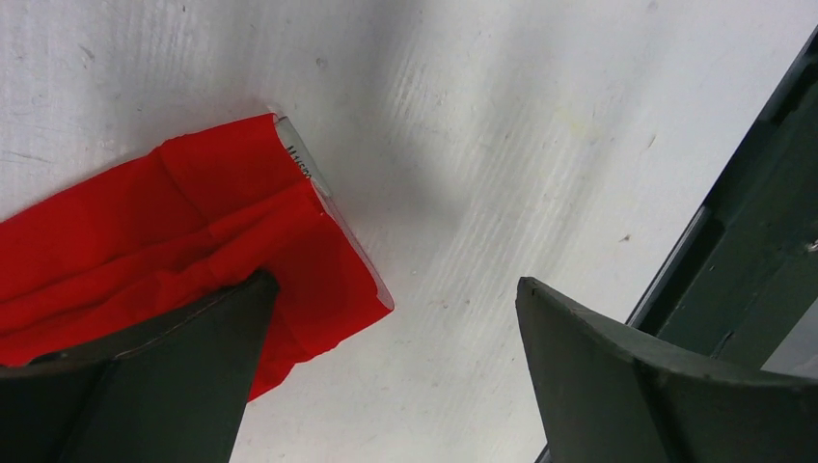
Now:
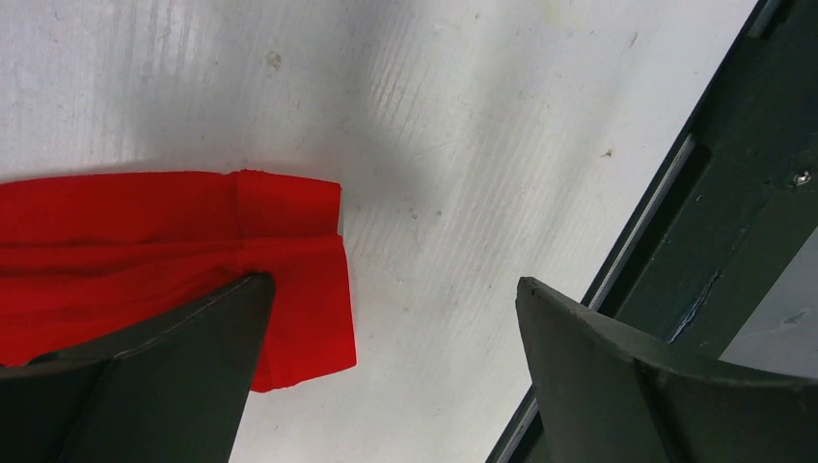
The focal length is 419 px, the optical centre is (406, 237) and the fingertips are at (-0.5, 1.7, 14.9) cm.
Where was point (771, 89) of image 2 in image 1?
[783, 168]
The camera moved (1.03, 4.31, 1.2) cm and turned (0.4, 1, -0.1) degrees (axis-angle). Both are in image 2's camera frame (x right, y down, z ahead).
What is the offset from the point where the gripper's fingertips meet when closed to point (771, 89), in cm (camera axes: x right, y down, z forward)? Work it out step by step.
Same point in image 1: (783, 168)
Lens distortion: small
Without the rotation = (783, 168) rotated by (-0.4, -1, 0.1) degrees = (770, 173)
Shift in y = 173 - 89 = 84 px
Pixels from centre = 173 - 237 = -64 px
Depth = (focal length × move down - pixels from centre × move ahead) / shift = (419 × 4.31 - (-64) × 1.2) / 84 = (1805.89 - (-76.8)) / 84 = 1882.69 / 84 = 22.4 cm
Right of the camera ≈ 19.8 cm
Down from the camera ≈ -8.1 cm
Offset = (right, down, depth) - fingertips = (19.8, -8.1, 22.4) - (-0.5, 1.7, 14.9) = (20.3, -9.8, 7.5) cm
If I closed now, would that point be between the fingertips? no
